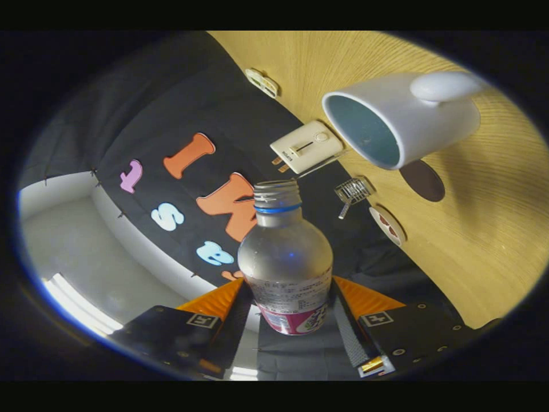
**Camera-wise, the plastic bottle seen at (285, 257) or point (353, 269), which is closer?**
The closer one is the plastic bottle seen at (285, 257).

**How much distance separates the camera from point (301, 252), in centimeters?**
It's roughly 10.0 centimeters from the lens.

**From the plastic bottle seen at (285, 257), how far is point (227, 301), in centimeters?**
They're about 4.9 centimeters apart.

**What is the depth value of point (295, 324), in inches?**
Depth: 4.4 inches.

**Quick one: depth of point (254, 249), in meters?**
Approximately 0.105 meters.

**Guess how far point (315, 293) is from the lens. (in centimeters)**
Somewhere near 10.5 centimeters.

